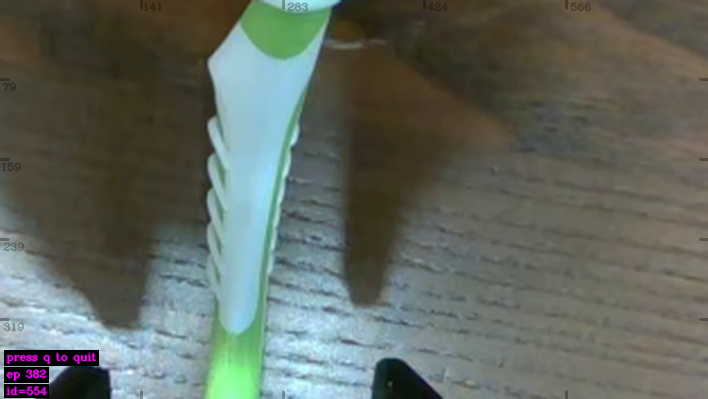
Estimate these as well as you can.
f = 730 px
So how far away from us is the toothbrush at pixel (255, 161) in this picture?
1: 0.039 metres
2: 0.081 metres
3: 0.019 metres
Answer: 2: 0.081 metres
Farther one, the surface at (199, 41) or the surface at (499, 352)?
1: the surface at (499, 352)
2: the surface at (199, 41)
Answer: 1: the surface at (499, 352)
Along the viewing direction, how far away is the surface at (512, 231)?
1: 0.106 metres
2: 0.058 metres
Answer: 1: 0.106 metres
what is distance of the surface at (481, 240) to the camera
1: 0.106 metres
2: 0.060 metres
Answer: 1: 0.106 metres
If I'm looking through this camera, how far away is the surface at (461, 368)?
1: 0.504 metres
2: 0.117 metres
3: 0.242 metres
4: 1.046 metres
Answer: 2: 0.117 metres
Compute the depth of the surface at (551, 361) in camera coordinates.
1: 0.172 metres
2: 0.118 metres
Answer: 2: 0.118 metres
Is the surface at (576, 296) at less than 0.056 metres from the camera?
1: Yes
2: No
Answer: 2: No
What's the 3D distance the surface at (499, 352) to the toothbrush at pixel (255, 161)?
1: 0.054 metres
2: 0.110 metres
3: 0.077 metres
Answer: 1: 0.054 metres
